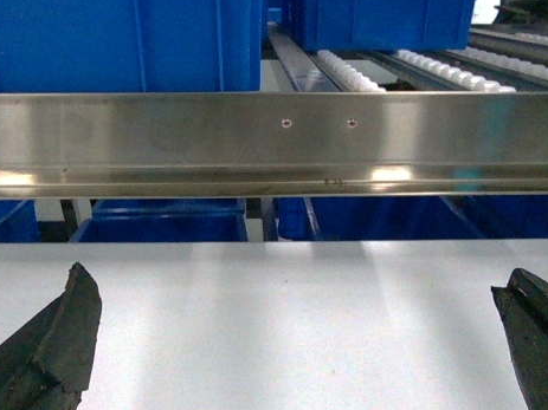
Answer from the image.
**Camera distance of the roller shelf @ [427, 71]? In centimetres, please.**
It's roughly 76.1 cm from the lens.

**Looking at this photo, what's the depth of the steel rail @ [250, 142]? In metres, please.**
It's about 0.424 m away.

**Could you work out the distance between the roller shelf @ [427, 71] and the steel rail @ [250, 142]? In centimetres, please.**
Somewhere around 45.6 cm.

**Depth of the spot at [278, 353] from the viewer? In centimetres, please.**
41.0 cm.

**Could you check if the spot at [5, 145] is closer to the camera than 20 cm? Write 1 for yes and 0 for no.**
0

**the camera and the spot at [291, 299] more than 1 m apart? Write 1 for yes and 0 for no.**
0

